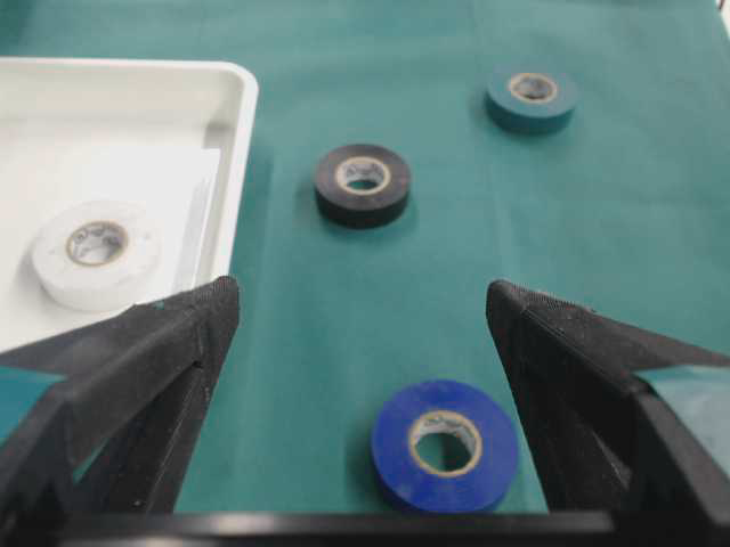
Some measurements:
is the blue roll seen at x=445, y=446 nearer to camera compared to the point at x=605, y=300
yes
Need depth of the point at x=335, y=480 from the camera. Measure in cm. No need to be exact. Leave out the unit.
37
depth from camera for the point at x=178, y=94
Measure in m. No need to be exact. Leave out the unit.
0.54
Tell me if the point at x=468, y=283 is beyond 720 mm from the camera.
no
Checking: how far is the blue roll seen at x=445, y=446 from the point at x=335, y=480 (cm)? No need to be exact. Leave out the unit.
6
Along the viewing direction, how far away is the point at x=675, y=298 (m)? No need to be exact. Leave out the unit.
0.46
